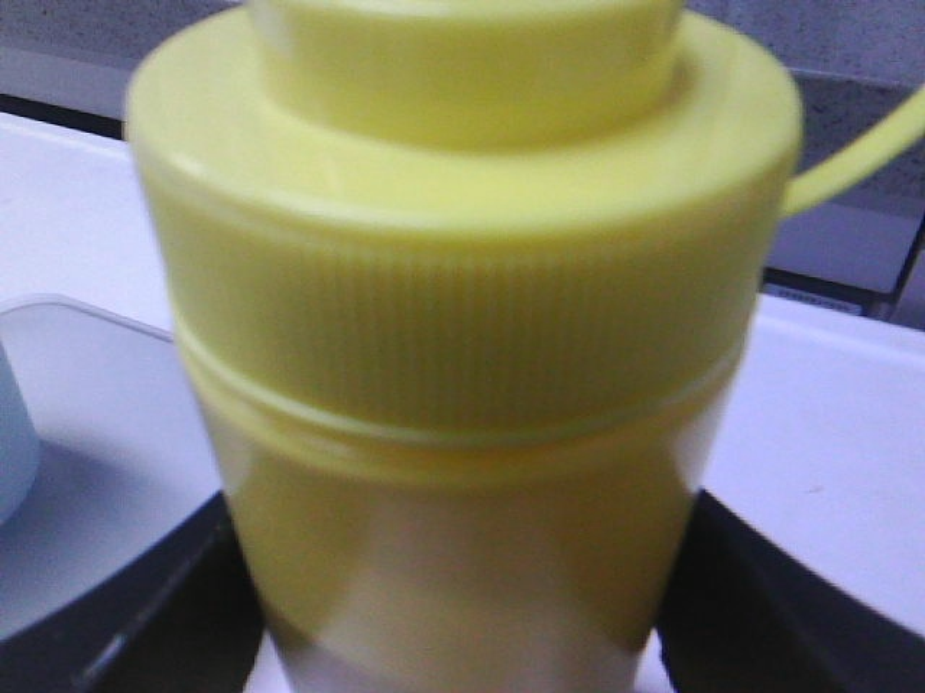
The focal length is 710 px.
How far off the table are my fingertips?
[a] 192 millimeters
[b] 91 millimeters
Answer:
b
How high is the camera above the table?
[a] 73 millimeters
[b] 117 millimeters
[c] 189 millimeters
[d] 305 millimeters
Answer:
c
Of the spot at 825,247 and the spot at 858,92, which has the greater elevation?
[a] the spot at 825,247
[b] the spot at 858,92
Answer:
b
